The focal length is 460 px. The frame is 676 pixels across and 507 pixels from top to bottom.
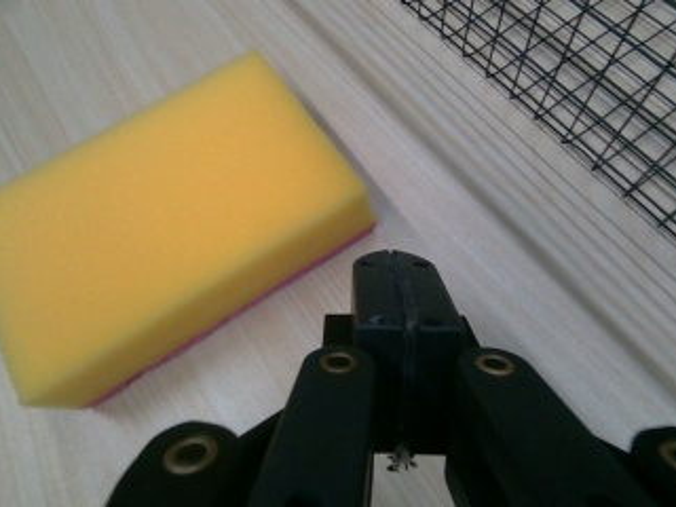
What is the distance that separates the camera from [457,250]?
15.0 cm

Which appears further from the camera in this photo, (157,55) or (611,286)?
(157,55)

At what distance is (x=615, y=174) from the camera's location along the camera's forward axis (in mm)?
153

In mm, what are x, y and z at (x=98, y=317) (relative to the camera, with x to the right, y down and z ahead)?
(-65, 17, 125)

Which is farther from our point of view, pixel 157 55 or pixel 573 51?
pixel 157 55

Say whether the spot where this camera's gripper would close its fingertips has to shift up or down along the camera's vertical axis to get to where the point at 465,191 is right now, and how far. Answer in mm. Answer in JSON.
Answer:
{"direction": "up", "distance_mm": 28}

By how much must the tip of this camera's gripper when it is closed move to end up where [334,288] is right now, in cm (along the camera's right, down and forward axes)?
(-1.1, 0.5, 3.8)

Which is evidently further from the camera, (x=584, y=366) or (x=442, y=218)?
(x=442, y=218)

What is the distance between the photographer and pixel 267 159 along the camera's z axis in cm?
13.8

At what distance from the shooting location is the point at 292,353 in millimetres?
144

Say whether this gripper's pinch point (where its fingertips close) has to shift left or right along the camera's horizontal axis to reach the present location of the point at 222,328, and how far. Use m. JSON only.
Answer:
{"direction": "left", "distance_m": 0.048}

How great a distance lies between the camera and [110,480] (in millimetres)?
137

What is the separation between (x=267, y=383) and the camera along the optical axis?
0.465ft

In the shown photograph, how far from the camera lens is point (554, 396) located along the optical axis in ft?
0.20

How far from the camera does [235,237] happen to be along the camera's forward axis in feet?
0.42

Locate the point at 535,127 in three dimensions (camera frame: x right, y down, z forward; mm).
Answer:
(71, -45, 164)

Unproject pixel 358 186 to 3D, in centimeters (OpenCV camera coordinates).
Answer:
(0.6, -1.9, 13.3)

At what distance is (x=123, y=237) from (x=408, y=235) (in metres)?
0.09

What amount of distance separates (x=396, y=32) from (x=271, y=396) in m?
0.15

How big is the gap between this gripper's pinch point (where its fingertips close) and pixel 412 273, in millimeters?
20

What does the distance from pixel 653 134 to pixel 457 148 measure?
0.07 metres

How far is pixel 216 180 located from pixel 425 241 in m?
0.07

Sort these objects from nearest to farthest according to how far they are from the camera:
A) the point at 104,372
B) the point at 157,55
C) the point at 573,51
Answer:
1. the point at 104,372
2. the point at 573,51
3. the point at 157,55

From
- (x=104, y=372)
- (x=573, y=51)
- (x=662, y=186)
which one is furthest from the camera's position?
(x=573, y=51)

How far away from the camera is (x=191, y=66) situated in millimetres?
196

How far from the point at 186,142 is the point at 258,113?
0.02 m

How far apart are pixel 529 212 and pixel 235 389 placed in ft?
0.36
